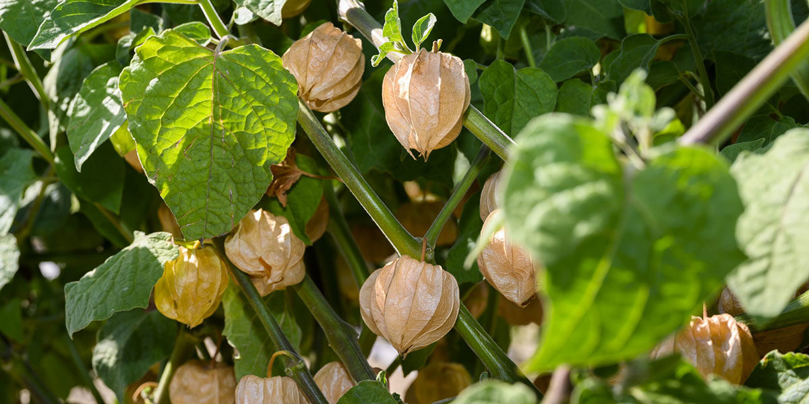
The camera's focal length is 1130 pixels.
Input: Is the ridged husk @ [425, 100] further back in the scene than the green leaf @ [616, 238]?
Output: Yes
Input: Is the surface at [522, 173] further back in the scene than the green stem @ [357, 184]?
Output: No
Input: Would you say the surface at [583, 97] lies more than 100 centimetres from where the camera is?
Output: No
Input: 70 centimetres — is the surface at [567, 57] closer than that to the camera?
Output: Yes
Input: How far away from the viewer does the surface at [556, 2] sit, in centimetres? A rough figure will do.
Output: Approximately 57 centimetres
